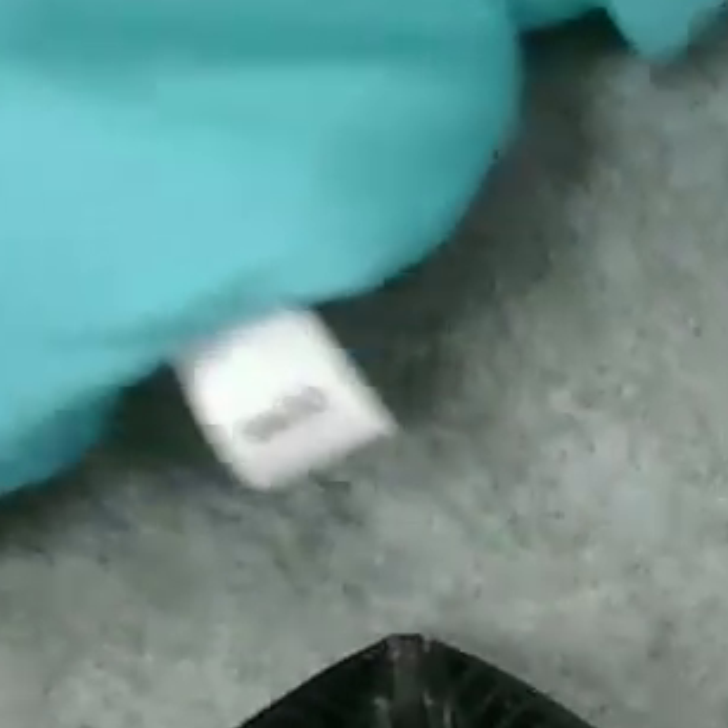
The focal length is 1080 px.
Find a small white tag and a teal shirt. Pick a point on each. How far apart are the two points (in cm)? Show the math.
Small white tag: at (285, 404), depth ≈ 9.2 cm
Teal shirt: at (41, 157), depth ≈ 8.4 cm
Offset in the image plane ≈ 2.5 cm
Depth offset = 9.2 − 8.4 = 0.8 cm
Total distance = √(offset in the image plane² + depth offset²) = √(2.5² + 0.8²) = 2.6 cm
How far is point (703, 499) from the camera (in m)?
0.129
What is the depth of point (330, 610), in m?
0.125
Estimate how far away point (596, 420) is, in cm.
12.8
